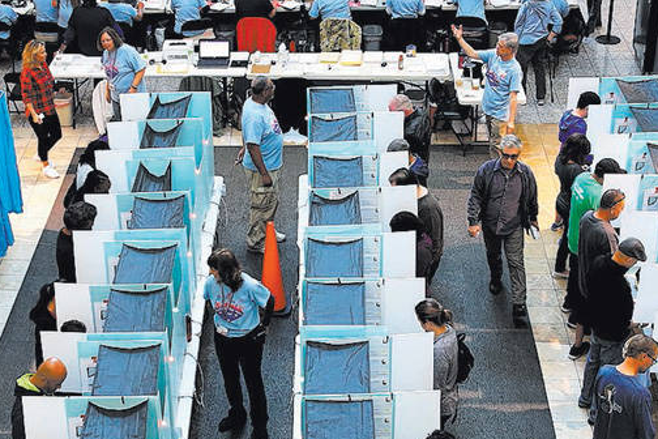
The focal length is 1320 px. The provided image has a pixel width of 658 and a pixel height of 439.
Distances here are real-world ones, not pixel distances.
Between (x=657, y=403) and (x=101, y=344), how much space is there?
4.19 meters

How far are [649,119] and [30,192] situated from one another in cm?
580

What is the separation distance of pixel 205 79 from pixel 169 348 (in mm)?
6715

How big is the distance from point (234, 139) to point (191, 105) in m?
2.86

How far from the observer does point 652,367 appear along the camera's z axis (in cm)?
852

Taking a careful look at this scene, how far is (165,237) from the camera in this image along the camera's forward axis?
9074 millimetres

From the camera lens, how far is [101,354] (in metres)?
7.71

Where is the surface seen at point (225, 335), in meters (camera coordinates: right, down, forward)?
(-0.69, 0.77, 8.78)

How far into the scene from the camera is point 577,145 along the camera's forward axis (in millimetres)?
10511

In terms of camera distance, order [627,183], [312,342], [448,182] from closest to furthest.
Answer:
[312,342] < [627,183] < [448,182]

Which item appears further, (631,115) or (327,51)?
(327,51)

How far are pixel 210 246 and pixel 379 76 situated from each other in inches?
147

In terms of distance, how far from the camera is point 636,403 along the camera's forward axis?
7.54 meters

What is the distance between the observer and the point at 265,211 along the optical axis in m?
11.3

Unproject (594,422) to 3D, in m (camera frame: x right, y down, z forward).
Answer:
(1.62, 1.24, 8.14)

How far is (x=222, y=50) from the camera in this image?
1389cm

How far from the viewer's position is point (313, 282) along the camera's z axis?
8.54 meters

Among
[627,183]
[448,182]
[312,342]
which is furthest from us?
[448,182]

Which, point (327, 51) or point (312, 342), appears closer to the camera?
point (312, 342)

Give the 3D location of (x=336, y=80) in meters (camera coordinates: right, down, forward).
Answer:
(0.06, -1.43, 13.85)

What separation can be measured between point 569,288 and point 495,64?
3030mm

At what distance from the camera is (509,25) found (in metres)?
15.4
